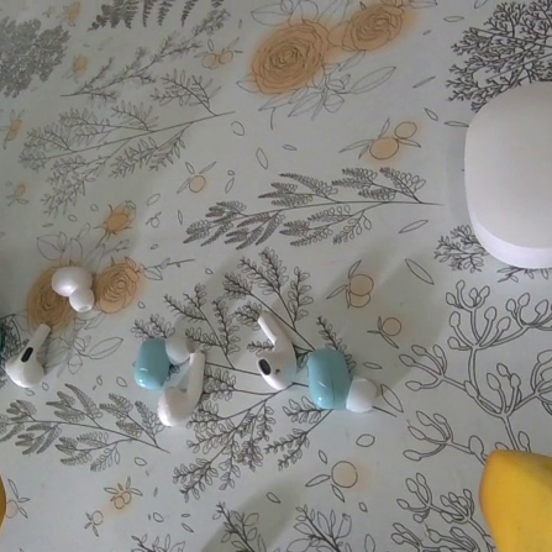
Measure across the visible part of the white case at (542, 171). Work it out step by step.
Real size ≈ 6.0 cm
Edge pixels: (542, 83), (542, 268)
Size in pixels = 268 - 83 = 185 px
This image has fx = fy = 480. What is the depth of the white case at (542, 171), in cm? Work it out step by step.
Depth = focal length * real size / size in pixels = 480 * 6.0 / 185 = 15.6 cm
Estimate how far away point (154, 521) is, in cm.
19.3
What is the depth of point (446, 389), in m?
0.162
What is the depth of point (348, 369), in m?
0.178
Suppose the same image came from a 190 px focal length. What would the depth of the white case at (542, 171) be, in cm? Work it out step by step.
Depth = focal length * real size / size in pixels = 190 * 6.0 / 185 = 6.2 cm
